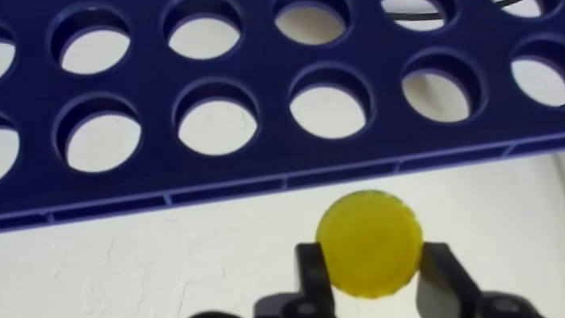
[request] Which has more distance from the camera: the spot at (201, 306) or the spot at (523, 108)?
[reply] The spot at (201, 306)
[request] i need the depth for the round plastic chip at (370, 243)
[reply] Around 16.3 cm
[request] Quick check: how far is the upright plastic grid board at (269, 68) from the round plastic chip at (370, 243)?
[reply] Around 6.2 cm
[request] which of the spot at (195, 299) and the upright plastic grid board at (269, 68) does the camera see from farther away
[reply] The spot at (195, 299)
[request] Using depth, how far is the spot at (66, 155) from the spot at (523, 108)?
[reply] Around 13.9 cm
